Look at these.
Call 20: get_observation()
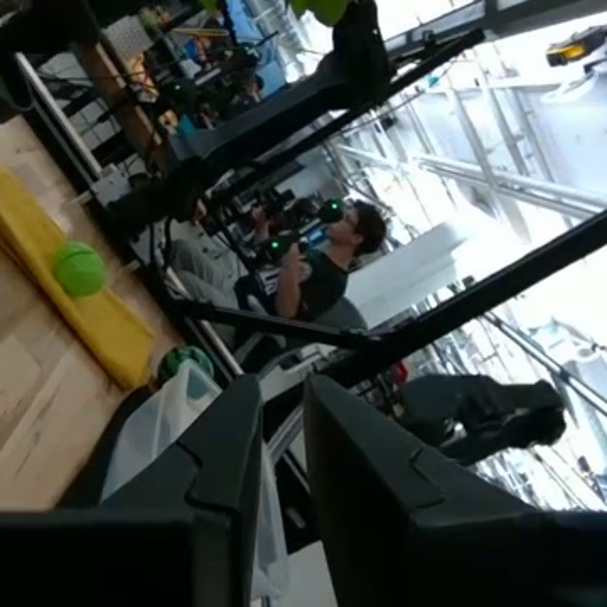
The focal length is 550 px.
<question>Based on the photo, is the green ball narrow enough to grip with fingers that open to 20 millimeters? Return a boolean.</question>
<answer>false</answer>
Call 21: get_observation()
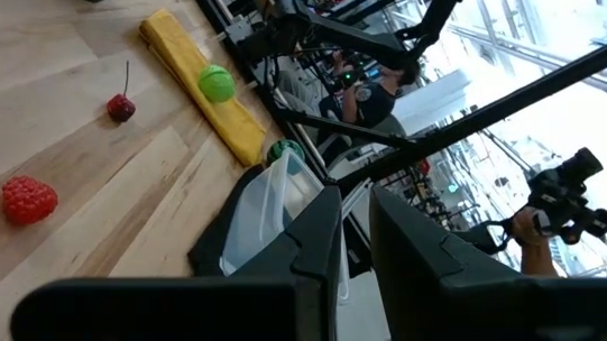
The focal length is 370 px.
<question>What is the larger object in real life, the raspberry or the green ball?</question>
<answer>the green ball</answer>
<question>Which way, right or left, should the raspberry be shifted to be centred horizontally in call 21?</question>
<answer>right</answer>
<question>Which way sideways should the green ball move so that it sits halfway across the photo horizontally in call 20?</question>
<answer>right</answer>
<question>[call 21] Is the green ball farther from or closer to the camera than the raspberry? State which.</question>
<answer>farther</answer>
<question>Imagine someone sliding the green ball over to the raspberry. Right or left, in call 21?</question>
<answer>left</answer>
